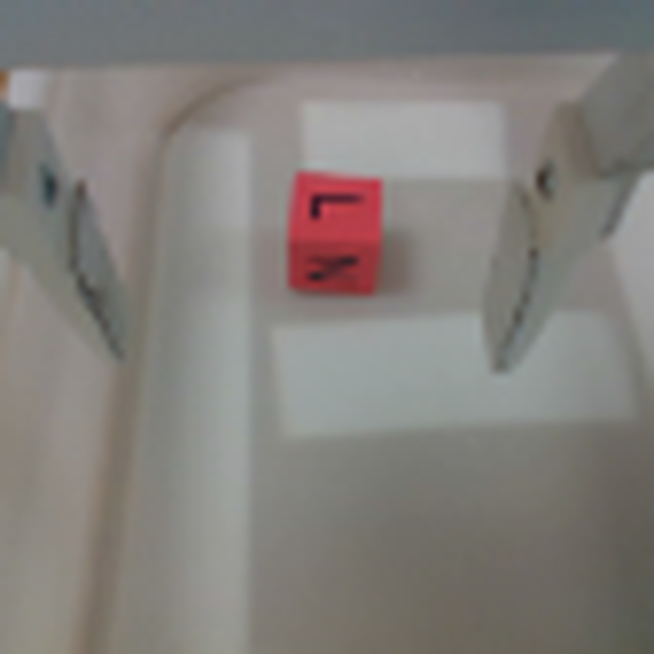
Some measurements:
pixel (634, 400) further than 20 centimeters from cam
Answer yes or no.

yes

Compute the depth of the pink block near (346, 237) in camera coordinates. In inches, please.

about 11.8 inches

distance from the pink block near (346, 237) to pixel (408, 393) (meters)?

about 0.063 meters

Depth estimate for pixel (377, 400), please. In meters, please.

about 0.304 meters

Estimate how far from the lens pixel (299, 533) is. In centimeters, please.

about 27.6 centimeters

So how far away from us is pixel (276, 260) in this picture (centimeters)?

about 33.6 centimeters

